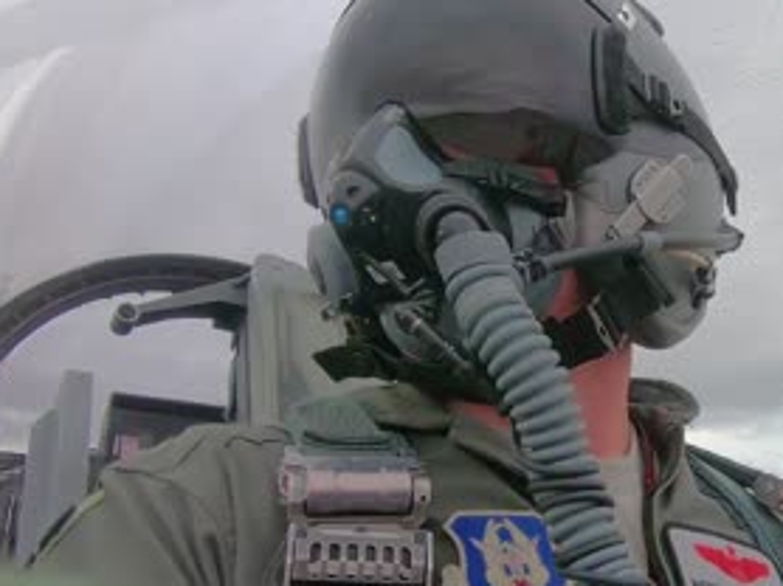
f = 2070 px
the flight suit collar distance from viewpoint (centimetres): 114.6
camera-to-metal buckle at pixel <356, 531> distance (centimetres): 103.2
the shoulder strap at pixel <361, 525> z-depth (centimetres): 103.7
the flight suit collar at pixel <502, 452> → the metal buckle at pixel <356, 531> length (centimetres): 13.6
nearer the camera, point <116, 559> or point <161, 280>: point <116, 559>
